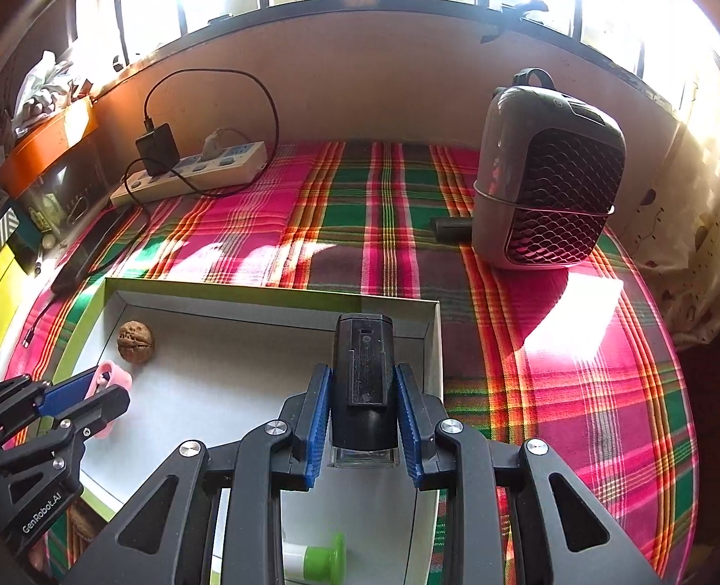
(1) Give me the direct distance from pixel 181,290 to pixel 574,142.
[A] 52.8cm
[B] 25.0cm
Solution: B
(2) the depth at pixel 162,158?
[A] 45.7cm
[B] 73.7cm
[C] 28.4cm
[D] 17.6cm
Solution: C
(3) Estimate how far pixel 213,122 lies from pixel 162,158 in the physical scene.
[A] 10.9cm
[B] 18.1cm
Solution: A
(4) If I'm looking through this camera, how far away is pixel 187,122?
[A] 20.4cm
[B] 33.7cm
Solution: B
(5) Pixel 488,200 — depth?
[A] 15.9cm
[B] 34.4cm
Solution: A
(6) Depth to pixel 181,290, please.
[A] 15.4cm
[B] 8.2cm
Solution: A
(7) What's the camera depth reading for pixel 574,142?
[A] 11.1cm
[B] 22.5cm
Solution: A
